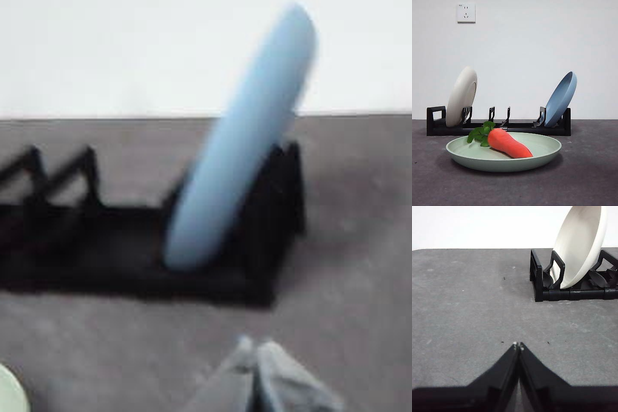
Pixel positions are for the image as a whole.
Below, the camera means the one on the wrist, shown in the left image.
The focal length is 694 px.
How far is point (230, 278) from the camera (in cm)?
46.6
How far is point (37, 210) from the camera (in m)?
0.494
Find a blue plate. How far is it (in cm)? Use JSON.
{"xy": [242, 138], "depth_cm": 39.5}
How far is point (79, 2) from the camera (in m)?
0.810
